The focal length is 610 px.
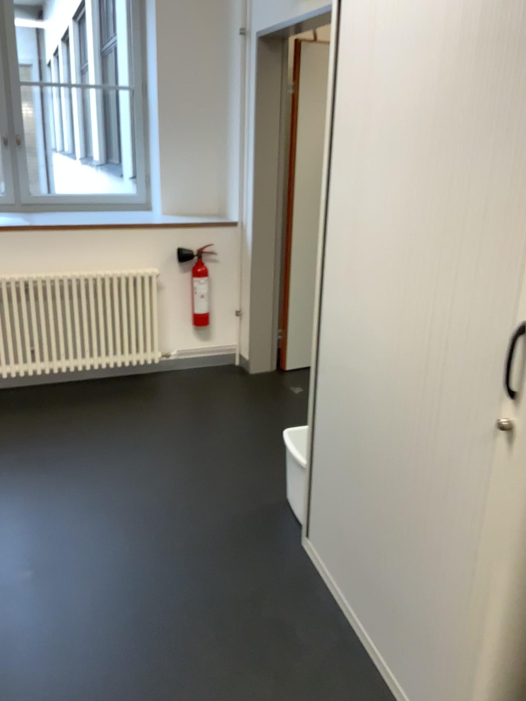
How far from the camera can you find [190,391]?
12.2 feet

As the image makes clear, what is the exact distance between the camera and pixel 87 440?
3083mm

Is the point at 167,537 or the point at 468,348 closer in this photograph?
the point at 468,348

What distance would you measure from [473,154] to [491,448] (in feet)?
1.90

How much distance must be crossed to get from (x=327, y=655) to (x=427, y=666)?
1.34ft

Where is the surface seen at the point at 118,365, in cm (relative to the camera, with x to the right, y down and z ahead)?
(-89, 10, 378)

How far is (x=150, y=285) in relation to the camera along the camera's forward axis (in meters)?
3.69

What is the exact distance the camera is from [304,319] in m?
4.15

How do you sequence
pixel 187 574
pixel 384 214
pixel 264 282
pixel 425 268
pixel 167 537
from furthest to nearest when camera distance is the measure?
1. pixel 264 282
2. pixel 167 537
3. pixel 187 574
4. pixel 384 214
5. pixel 425 268

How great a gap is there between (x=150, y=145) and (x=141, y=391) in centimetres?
175

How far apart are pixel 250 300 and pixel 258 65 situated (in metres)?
1.40

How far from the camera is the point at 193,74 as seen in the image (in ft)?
13.0

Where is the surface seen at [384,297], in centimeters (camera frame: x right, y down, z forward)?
(31, -14, 158)

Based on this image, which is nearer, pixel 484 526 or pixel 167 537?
pixel 484 526

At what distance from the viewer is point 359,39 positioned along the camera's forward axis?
161 cm

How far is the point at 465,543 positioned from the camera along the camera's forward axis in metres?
1.34

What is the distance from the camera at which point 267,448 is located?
307cm

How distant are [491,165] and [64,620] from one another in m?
1.78

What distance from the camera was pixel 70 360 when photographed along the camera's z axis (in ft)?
12.0

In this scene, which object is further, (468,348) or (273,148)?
(273,148)

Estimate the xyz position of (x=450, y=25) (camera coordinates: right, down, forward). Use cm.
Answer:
(38, -67, 125)

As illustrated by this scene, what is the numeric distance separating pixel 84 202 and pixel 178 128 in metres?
0.83

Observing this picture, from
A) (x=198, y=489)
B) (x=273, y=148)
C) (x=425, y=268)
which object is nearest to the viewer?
(x=425, y=268)
